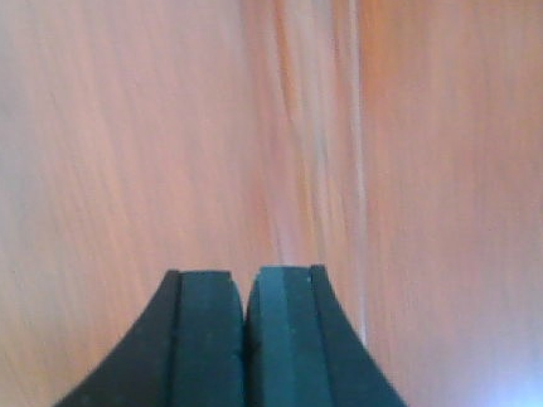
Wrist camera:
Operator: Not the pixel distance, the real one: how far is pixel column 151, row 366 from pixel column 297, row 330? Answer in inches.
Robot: approx 0.8in
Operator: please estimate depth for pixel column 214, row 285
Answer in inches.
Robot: About 3.9in from the camera.
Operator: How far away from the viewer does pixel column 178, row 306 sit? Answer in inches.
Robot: Approximately 3.7in.
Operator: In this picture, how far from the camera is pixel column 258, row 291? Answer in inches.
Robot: The camera is 3.8in from pixel column 258, row 291.
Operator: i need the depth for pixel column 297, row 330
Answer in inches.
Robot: Its depth is about 3.5in.
